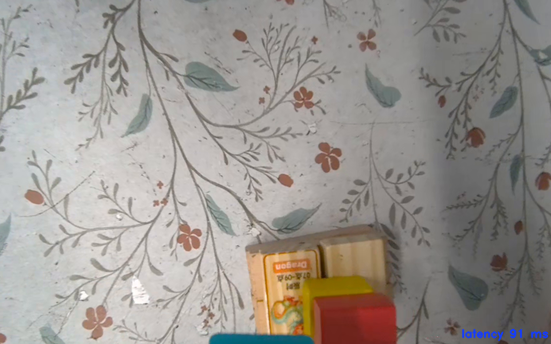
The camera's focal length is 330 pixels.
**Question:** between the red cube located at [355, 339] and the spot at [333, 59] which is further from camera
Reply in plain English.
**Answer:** The farther one is the spot at [333, 59].

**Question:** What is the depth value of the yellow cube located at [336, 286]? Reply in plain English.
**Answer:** Looks like 14.7 cm.

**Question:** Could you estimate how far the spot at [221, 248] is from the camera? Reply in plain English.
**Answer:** About 19.7 cm.

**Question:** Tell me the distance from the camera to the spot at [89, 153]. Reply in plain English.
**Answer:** Maybe 19.0 cm.

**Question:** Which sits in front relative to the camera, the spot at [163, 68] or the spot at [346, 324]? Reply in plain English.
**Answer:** I'd say the spot at [346, 324].

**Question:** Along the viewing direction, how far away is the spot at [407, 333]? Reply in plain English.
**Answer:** 20.8 cm.

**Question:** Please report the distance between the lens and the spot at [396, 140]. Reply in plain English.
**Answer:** About 20.8 cm.

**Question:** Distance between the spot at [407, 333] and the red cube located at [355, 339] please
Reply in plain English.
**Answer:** Roughly 10.4 cm in a straight line.

